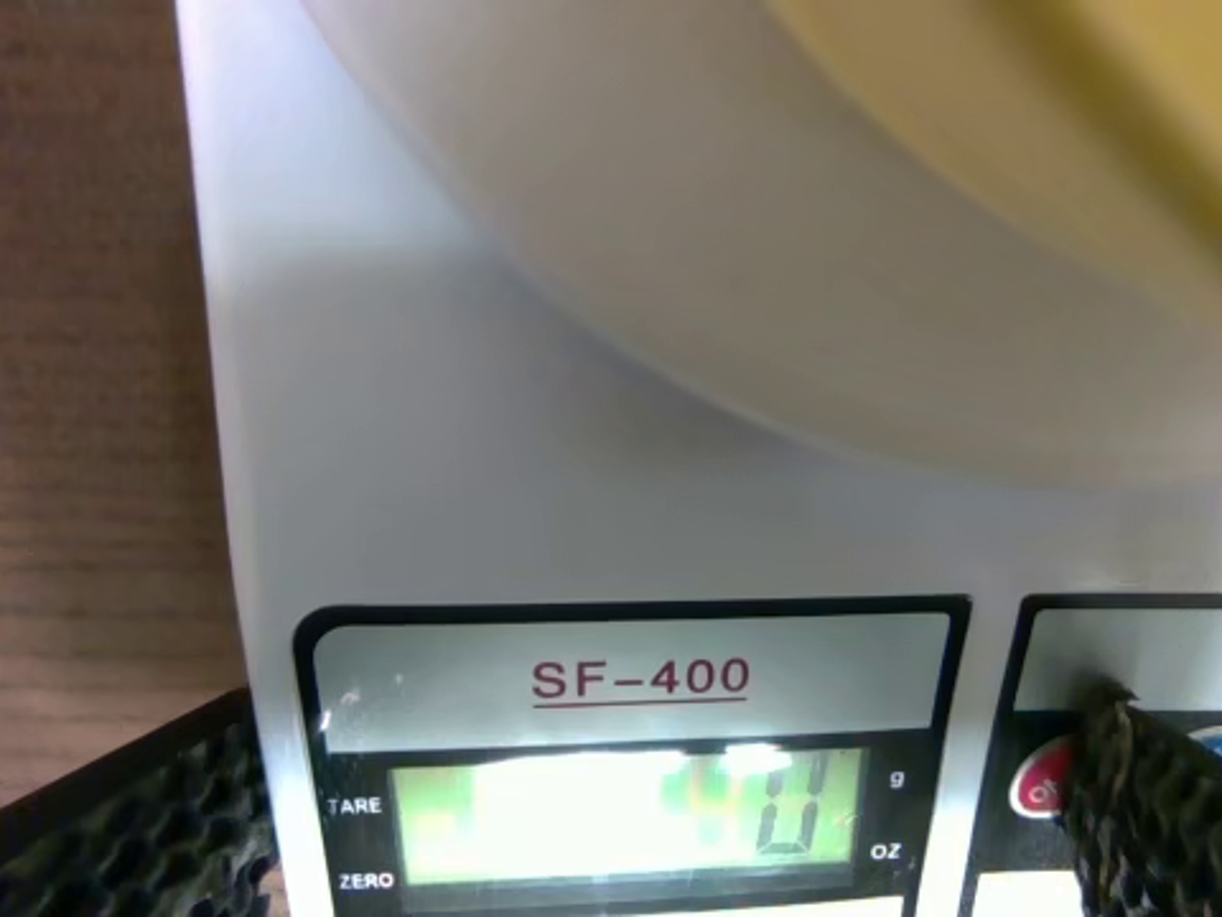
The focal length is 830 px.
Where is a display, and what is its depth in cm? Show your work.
Position in the image: (744, 811)
Edge pixels: (399, 818), (857, 810)
Span in the image = √((857 − 399)² + (818 − 810)²) = 458 px
Physical span ≈ 5.1 cm
Depth = focal length × physical span / span in the image = 830 × 5.1 / 458 = 9.2 cm
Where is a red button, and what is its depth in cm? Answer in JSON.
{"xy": [1037, 780], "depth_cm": 9.5}
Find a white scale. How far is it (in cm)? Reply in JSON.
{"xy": [591, 729], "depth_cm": 8.7}
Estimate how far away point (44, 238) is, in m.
0.09
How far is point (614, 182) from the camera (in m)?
0.06
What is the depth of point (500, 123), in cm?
6.2
